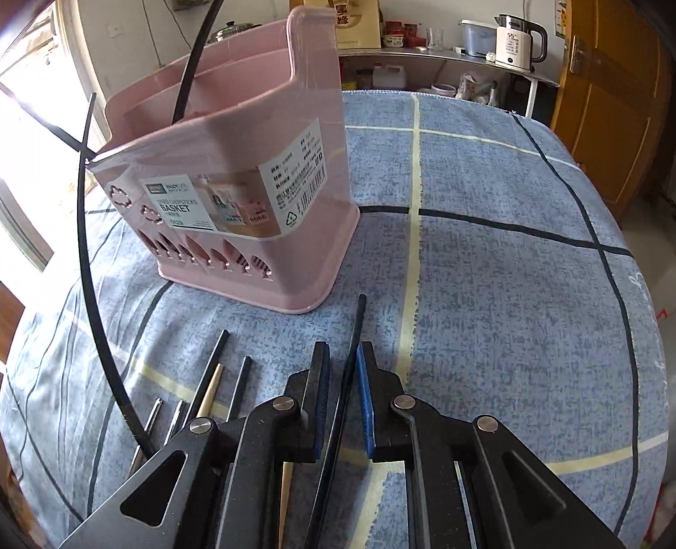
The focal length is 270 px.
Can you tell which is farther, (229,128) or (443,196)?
(443,196)

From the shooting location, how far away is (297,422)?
0.071 metres

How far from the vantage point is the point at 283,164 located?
0.283 ft

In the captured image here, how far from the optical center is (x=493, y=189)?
187 millimetres

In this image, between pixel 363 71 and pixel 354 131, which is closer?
pixel 354 131

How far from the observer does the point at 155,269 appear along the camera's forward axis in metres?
0.181

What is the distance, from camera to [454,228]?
165mm

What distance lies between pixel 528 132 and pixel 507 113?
6.5 cm

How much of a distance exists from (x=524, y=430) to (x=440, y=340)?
2.52 inches

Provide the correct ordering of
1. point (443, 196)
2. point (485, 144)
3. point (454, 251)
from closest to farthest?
point (454, 251)
point (443, 196)
point (485, 144)

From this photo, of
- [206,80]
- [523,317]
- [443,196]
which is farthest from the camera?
[443,196]

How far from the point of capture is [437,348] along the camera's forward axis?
0.119 m

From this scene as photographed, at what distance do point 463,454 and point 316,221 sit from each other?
0.112 m

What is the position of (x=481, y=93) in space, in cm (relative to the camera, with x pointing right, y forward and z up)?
(68.8, 94.4, 88.3)

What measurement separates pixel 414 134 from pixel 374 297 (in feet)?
0.685

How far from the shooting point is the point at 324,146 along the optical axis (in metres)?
0.113

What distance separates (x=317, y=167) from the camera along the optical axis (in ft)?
0.369

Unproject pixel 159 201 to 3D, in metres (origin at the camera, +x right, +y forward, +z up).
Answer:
(-0.084, 0.104, 0.036)

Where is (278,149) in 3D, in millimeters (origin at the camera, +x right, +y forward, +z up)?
(-20, 81, 42)

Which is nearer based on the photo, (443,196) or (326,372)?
(326,372)

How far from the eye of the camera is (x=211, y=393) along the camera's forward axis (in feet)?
0.387

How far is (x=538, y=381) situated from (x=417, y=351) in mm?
68

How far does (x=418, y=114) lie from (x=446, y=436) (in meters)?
0.350
